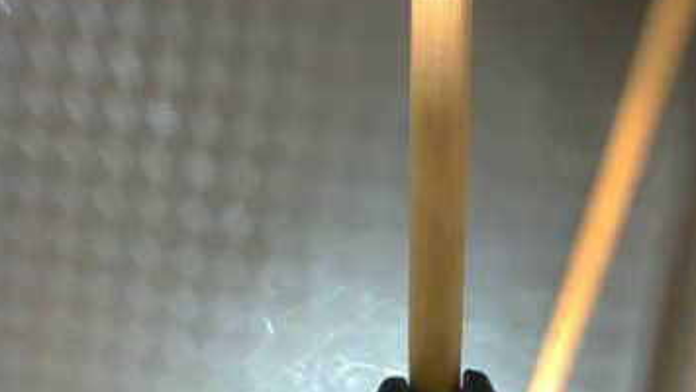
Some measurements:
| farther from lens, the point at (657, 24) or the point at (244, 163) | the point at (244, 163) |
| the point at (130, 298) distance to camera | 26.7 cm |
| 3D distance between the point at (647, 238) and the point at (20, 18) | 25.6 cm |
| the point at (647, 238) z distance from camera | 21.2 cm |
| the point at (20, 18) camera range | 26.9 cm |
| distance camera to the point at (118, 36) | 25.9 cm |
